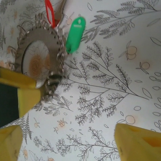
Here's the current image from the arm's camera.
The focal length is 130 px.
Would you say the green tag at pixel x=76, y=30 is left or right of the gripper? Use a full sentence.
Answer:
From the hand's current position, the green tag at pixel x=76, y=30 is to the right.
Say whether the arm needs to shift left or right to align with the red tag at pixel x=49, y=13. Use a full sentence.
Answer:
For alignment with the red tag at pixel x=49, y=13, the direction of travel is left.
How far ahead, along the approach direction, is the green tag at pixel x=76, y=30 from the gripper fingers (m)? No need to be exact. Use a full sentence.
Answer:
The green tag at pixel x=76, y=30 lies ahead of the gripper tips, along the gripper axis, by 0.11 m.
